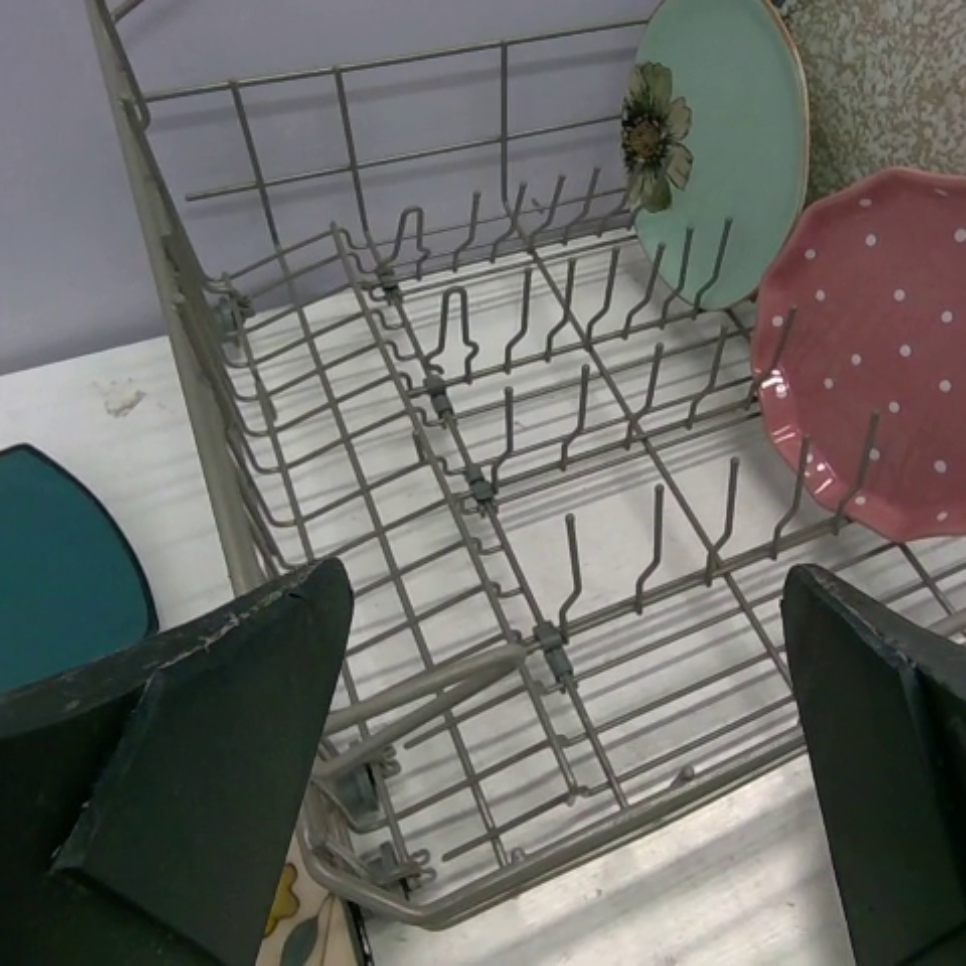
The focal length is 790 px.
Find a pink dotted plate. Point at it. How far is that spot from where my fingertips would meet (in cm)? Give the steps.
Where the fingertips would meet: pixel (562, 579), depth ≈ 14.9 cm
Pink dotted plate: pixel (920, 323), depth ≈ 41.5 cm
Ahead = object depth - fingertip depth = 41.5 - 14.9 = 26.6 cm
Right of the fingertips ≈ 17.9 cm
Down from the fingertips ≈ -10.5 cm
Total distance = sqrt(ahead^2 + right^2 + down^2) = sqrt(26.6^2 + 17.9^2 + (-10.5)^2) = 33.7 cm
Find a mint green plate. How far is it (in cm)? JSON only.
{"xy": [715, 105], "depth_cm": 50.1}
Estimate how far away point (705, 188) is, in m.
0.529
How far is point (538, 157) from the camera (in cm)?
58.5
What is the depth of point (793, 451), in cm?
49.0
